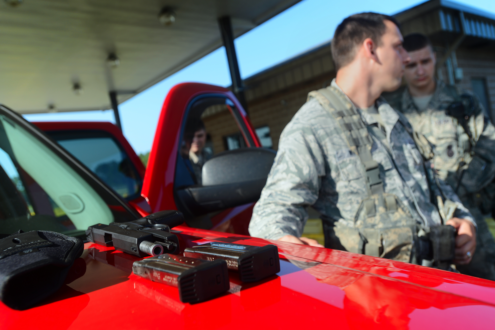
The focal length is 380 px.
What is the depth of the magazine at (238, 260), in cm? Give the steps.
Edges: (183, 255), (279, 260)
True span ≈ 11.7 cm
Span in pixels = √((279 − 183)² + (260 − 255)²) = 96 px
Distance = focal length × true span ÷ span in pixels = 380 × 11.7 ÷ 96 = 46.3 cm
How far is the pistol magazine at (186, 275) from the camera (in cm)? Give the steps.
Edges: (133, 272), (229, 282)
True span ≈ 10.7 cm
Span in pixels = √((229 − 133)² + (282 − 272)²) = 97 px
Distance = focal length × true span ÷ span in pixels = 380 × 10.7 ÷ 97 = 41.9 cm
